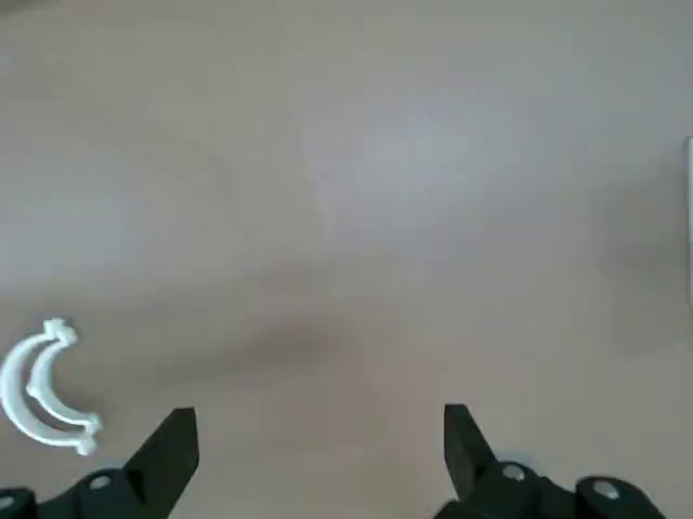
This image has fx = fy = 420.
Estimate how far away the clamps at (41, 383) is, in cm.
60.6
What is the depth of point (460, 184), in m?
0.567
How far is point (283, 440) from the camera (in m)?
0.606
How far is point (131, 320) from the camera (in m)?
0.591
